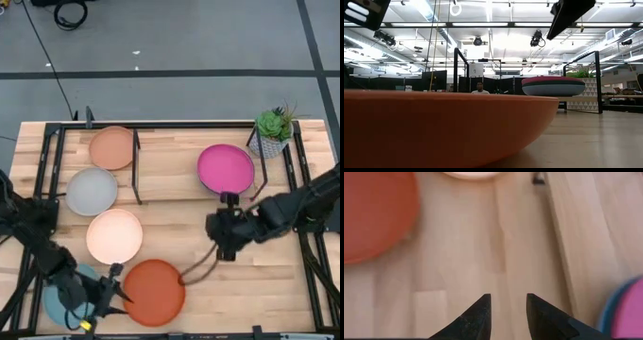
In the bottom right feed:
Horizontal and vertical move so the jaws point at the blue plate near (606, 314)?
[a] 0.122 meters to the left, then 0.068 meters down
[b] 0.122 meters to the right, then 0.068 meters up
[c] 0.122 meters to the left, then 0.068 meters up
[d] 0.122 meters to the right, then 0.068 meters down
[d]

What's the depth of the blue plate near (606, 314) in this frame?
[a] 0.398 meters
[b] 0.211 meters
[b]

